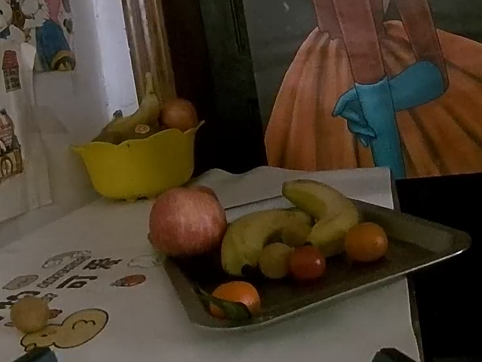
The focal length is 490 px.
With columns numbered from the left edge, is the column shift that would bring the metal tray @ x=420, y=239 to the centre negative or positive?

Negative

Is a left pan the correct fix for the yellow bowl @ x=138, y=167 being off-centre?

Yes

